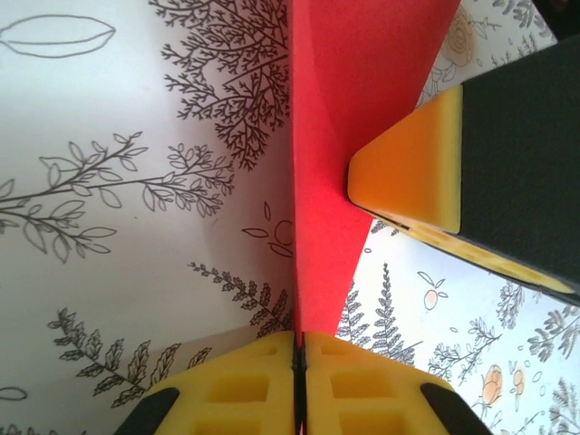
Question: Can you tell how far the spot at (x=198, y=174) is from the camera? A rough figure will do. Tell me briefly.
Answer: I'd estimate 9 cm.

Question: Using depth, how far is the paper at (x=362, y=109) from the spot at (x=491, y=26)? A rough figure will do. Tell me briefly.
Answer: I'd say 11 cm.

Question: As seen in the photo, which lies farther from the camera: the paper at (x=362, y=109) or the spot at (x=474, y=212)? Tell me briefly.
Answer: The paper at (x=362, y=109).

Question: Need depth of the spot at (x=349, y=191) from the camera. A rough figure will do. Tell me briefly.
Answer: Somewhere near 11 cm.

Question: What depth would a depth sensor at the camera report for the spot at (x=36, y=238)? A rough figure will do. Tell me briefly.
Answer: That's 7 cm.

